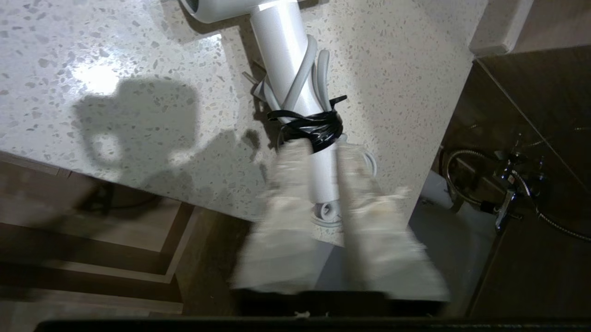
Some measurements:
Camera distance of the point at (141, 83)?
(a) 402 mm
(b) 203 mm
(b)
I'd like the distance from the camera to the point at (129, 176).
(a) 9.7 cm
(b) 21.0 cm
(b)
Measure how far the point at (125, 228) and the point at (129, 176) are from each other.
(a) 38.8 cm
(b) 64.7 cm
(b)
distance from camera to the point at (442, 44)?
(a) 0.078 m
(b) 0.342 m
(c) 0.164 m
(b)
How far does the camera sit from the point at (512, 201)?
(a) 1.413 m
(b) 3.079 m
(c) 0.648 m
(c)
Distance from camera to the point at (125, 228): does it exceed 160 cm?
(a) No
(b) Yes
(a)
